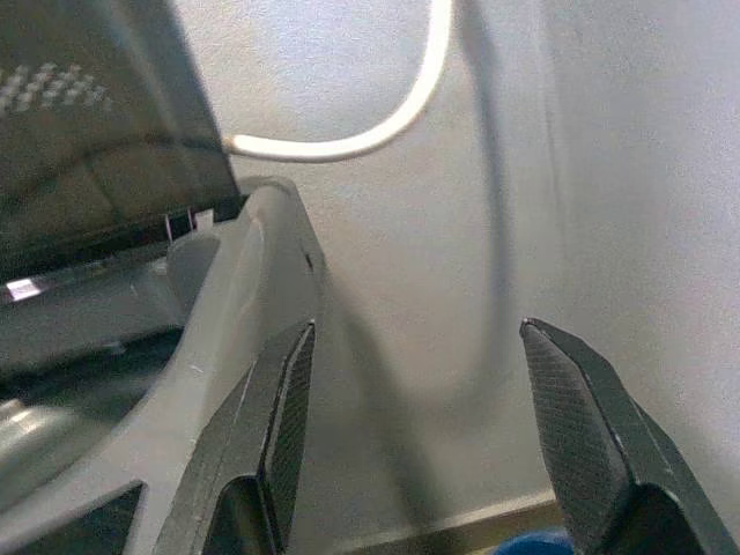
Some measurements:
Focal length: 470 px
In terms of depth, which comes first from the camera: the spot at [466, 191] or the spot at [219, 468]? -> spot at [219, 468]
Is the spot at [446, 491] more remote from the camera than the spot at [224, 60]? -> Yes
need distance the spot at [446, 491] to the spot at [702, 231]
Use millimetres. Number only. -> 649
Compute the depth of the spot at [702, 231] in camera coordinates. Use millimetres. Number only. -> 365
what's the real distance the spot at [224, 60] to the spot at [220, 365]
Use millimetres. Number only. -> 436
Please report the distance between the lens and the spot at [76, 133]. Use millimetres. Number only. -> 384
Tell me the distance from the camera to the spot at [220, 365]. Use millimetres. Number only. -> 208
